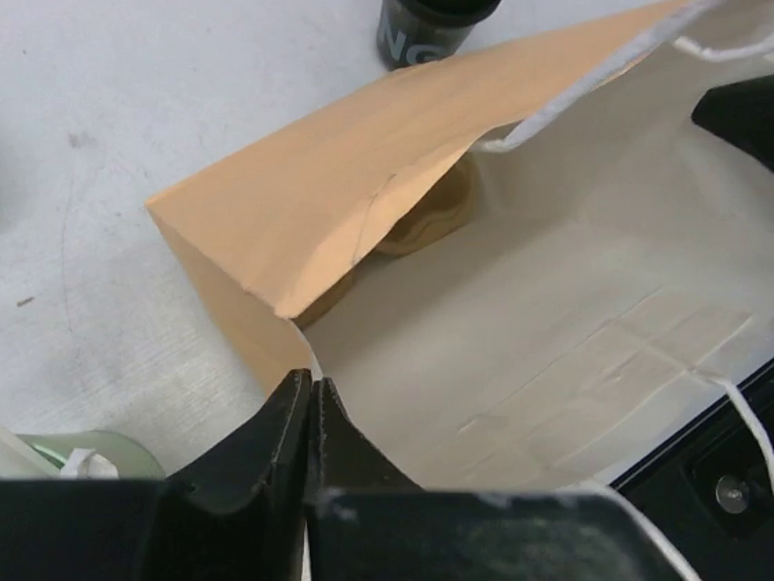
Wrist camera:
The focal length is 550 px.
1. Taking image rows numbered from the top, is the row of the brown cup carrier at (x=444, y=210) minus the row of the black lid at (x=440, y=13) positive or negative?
positive
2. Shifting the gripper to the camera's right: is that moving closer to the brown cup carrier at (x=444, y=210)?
yes
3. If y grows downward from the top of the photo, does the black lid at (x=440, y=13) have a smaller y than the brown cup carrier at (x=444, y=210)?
yes
